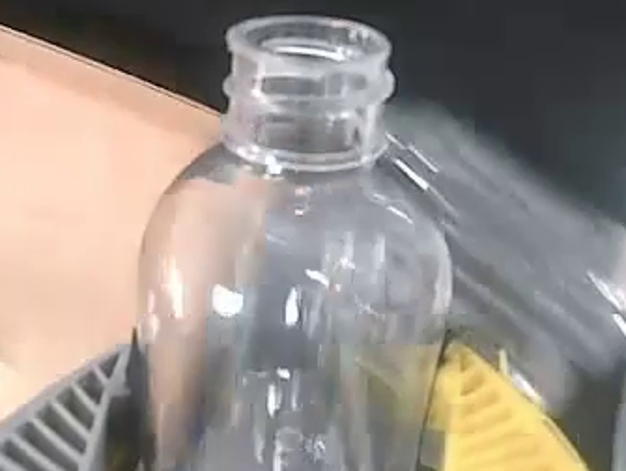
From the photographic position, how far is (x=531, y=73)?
12.67 inches

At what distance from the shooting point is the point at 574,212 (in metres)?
0.313

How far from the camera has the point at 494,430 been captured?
0.367 ft

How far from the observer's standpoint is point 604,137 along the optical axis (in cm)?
31.5

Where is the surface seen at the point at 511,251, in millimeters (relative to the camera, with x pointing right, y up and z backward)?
(71, -6, -313)

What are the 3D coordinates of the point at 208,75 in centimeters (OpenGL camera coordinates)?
(-4.2, 6.4, -34.0)

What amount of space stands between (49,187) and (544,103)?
0.195 m

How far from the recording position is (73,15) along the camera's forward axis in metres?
0.352

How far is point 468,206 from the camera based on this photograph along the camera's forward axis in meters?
0.317

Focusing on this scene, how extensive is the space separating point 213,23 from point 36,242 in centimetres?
11.5

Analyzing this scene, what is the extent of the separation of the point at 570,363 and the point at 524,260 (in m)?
0.039

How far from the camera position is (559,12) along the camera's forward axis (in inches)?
12.73

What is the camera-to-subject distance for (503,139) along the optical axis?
12.60 inches

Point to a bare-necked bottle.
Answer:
[294, 275]

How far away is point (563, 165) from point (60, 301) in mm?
199
